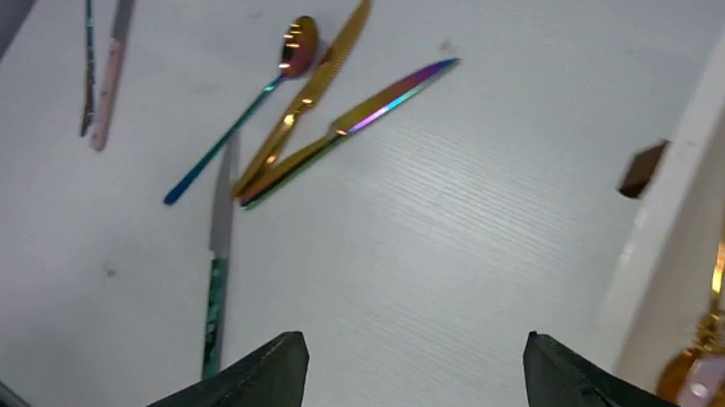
right or left: the iridescent knife near 383,102 position relative to gripper in the photo?
A) right
B) left

B)

As seen in the frame, on which horizontal side of the gold knife near 335,56 are the fingertips?
A) left
B) right

B)

If the camera-carrying gripper advances 680 millimetres, do the fingertips travel past the point even with the iridescent knife near 383,102?
A) Yes
B) No

A)

